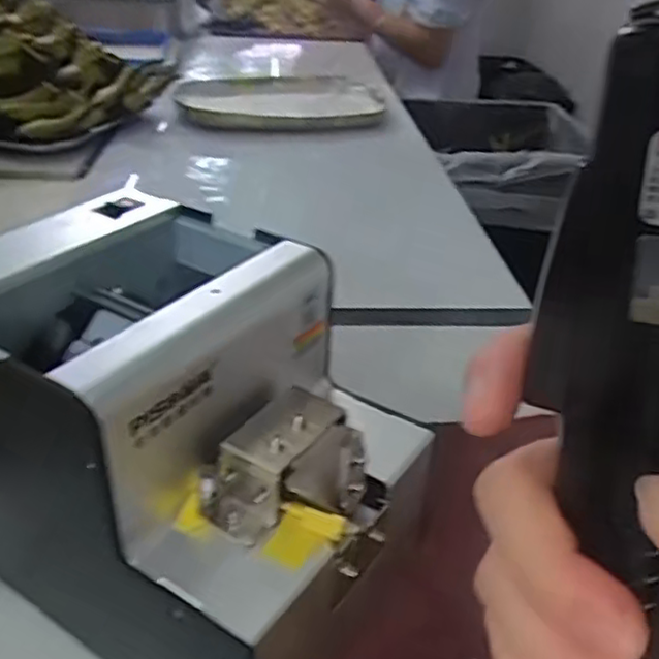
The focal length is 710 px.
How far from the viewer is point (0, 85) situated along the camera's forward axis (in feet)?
2.57

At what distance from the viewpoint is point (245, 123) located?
87.7 cm

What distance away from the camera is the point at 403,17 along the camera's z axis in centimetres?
141.4

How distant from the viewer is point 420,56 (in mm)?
1518

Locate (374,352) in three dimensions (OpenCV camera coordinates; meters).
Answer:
(0.031, 0.016, 0.489)

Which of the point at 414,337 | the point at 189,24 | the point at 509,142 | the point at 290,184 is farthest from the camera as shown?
the point at 509,142

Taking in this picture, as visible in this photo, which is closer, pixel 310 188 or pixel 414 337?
pixel 414 337

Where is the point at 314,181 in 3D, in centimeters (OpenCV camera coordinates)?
(-2.0, -19.4, 92.2)

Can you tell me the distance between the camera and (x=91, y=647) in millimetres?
288

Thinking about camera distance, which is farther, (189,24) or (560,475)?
(189,24)

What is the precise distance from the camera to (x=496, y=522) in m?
0.17

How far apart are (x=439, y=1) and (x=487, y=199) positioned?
44.5cm

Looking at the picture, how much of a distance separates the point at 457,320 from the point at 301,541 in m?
0.32

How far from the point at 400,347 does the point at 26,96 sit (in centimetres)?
55.0

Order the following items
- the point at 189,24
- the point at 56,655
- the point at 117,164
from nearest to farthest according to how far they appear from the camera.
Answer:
the point at 56,655, the point at 117,164, the point at 189,24

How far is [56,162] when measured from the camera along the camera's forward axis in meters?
0.75

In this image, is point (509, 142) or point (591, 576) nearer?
point (591, 576)

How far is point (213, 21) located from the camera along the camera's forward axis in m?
1.39

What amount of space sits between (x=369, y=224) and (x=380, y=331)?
0.46 meters

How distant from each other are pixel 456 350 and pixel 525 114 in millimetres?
1119

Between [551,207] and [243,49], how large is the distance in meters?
0.67

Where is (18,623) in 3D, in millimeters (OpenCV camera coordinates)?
(-132, 125, 299)

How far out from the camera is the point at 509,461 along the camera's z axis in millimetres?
172
